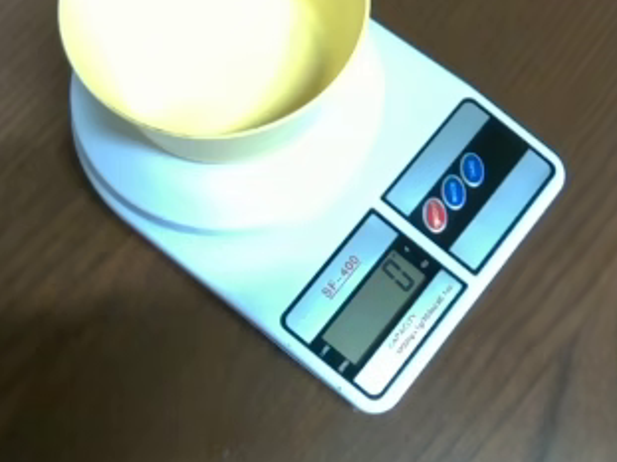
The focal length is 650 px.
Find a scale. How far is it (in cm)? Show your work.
Location: (350, 234)
Edges: (202, 283), (394, 35)
Size in the image = √((394 − 202)² + (283 − 35)²) = 314 px
Physical size ≈ 15.1 cm
Distance from the camera = focal length × physical size / size in the image = 650 × 15.1 / 314 = 31.3 cm
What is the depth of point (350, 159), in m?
0.290
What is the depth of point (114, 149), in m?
0.281
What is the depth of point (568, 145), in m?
0.319
